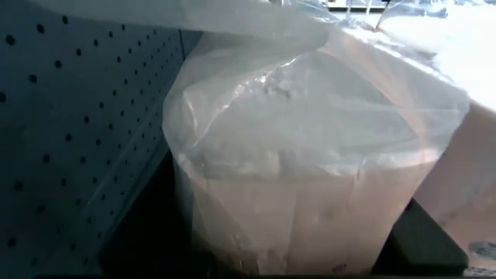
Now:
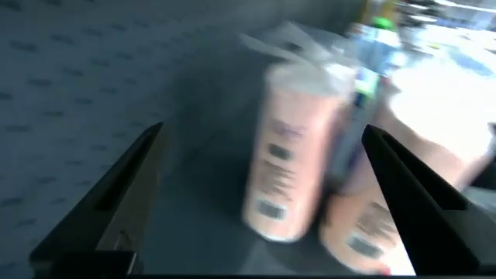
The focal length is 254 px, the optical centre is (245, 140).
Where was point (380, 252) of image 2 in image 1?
out of view
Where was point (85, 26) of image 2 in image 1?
out of view
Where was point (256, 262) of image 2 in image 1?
out of view
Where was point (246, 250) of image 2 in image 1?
out of view
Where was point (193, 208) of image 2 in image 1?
out of view
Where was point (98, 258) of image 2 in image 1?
on the gripper
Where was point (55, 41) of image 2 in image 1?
out of view
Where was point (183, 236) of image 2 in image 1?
out of view
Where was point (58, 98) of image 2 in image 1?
out of view
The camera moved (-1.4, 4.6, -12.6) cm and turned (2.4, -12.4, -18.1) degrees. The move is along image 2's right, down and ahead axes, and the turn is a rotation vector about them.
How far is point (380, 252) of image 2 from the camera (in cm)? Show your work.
In image 1: out of view, so can't triangulate
Estimated depth ~ 24.2 cm
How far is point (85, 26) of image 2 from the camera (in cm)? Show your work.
In image 1: out of view, so can't triangulate
Estimated depth ~ 20.0 cm
